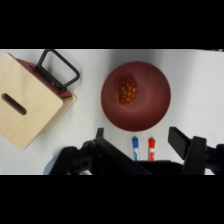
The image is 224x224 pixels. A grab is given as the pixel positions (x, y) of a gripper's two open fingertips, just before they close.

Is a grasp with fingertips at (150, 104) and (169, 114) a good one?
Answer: Yes

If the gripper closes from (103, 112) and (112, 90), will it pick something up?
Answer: No

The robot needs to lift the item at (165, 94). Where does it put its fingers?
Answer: [[125, 131], [130, 112]]

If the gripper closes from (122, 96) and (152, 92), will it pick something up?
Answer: No

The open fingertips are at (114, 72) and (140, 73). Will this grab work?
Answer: No

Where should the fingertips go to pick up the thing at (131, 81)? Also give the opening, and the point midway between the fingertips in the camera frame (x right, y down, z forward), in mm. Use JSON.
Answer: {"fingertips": [[114, 91], [139, 91]], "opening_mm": 70, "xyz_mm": [39, -59, 328]}

